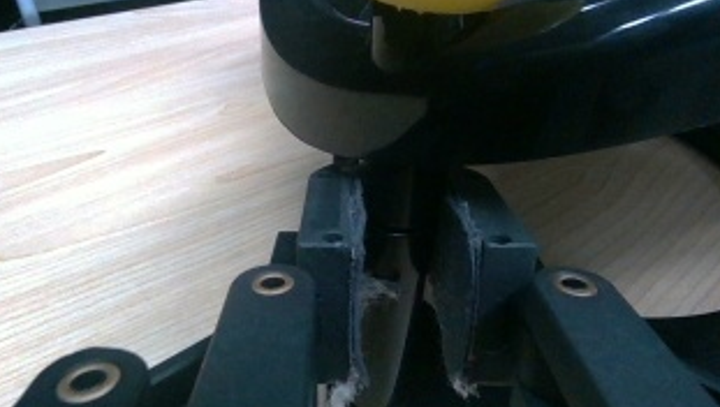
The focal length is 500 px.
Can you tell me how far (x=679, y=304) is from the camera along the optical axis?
7.24 inches

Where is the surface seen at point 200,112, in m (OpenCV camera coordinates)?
(-0.088, -0.050, 0.273)

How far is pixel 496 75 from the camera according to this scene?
69mm

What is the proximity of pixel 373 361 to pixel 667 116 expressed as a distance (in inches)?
2.62

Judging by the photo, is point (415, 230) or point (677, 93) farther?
point (415, 230)

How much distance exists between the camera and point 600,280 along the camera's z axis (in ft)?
0.244

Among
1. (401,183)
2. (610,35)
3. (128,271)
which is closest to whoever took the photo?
(610,35)

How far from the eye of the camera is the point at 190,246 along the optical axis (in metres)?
0.193

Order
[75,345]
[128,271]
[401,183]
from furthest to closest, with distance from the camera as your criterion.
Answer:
1. [128,271]
2. [75,345]
3. [401,183]

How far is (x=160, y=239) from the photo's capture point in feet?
0.640

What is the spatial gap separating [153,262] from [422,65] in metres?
0.147

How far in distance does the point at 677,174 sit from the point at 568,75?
224 mm

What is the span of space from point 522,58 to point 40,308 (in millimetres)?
171

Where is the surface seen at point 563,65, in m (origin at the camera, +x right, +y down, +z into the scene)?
(0.027, -0.018, 0.067)

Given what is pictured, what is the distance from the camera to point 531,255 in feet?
0.248

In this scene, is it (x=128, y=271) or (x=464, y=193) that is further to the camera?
(x=128, y=271)

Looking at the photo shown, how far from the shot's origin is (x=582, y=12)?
6.8cm

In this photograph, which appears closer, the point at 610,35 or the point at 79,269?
the point at 610,35

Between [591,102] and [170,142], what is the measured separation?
220 millimetres

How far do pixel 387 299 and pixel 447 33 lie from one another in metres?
0.050

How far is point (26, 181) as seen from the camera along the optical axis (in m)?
0.218

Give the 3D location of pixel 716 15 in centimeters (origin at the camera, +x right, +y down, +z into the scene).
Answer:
(4.6, -2.4, 6.5)

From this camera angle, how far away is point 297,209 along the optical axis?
8.40 inches
